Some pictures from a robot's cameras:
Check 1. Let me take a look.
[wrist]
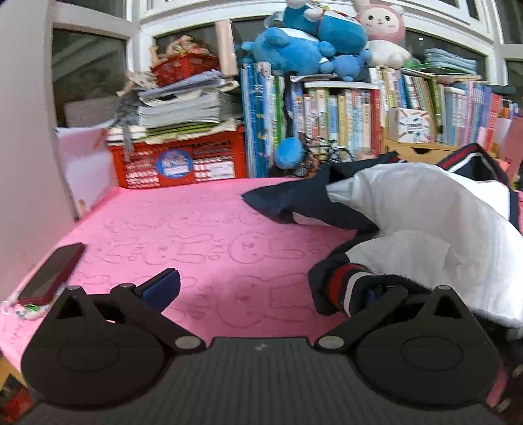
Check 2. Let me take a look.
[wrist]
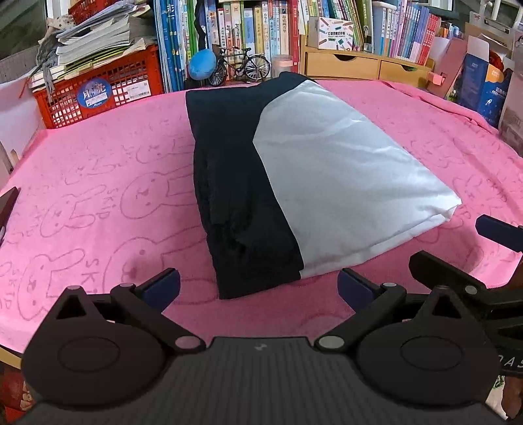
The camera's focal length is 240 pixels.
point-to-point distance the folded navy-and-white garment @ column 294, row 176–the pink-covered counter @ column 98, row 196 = 0.243 metres
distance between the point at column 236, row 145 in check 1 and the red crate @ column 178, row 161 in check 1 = 0.150 metres
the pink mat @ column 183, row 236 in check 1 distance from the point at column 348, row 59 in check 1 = 0.562 metres
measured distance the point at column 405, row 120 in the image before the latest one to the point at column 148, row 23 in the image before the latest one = 0.865 metres
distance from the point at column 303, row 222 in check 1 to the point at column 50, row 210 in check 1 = 0.481 metres
